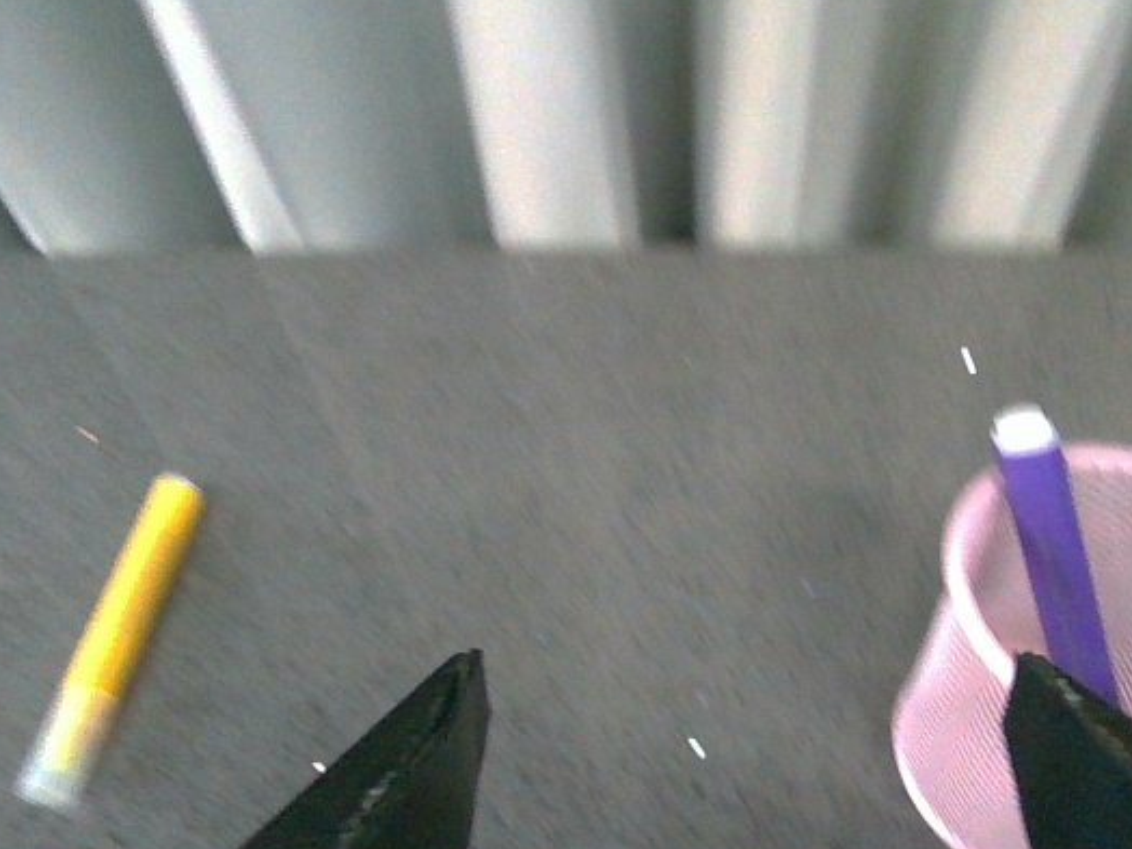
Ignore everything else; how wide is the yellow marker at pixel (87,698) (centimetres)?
~2.1 cm
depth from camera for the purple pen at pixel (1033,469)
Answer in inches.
~8.1 in
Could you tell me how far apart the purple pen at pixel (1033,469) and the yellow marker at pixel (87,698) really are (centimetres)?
~30.6 cm
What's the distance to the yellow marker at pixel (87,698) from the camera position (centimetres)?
~29.1 cm
